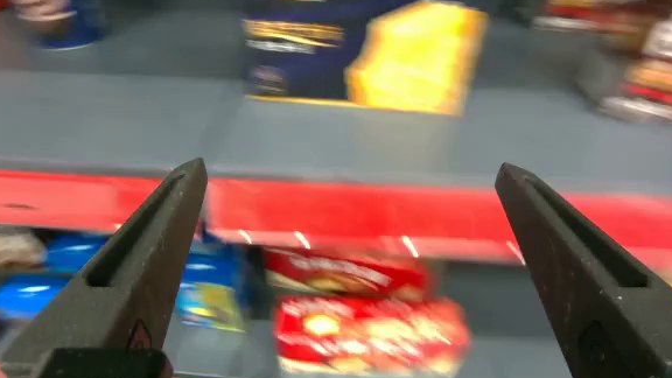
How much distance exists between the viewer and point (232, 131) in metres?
0.264

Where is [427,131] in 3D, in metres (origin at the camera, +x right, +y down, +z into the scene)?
(0.065, -0.041, 0.272)

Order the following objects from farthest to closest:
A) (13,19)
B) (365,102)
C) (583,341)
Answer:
1. (13,19)
2. (365,102)
3. (583,341)

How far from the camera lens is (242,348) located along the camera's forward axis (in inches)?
19.08

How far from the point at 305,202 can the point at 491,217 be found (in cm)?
11.2

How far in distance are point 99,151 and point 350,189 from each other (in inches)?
6.59

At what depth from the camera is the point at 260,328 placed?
50.0cm

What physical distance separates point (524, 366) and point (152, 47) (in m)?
0.540

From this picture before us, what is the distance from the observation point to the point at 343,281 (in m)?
0.474

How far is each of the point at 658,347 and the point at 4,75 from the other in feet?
1.420

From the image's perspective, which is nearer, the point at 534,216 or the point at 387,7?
the point at 534,216

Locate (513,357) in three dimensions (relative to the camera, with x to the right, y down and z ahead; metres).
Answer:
(0.218, 0.206, 0.472)

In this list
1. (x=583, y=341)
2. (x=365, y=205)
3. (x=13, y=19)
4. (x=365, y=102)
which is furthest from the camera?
(x=13, y=19)

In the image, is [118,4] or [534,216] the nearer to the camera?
[534,216]

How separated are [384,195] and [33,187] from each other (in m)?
0.213

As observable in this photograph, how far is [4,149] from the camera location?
24.7 centimetres

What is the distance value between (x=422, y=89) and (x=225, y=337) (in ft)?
1.312

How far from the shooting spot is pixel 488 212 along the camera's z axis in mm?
230

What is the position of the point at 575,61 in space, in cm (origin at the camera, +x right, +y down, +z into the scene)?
(22.5, -12.0, 35.8)

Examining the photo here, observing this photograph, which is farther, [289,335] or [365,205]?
[289,335]

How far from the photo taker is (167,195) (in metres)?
0.103

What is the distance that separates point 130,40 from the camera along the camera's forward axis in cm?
35.9

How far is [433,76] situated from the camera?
267 mm
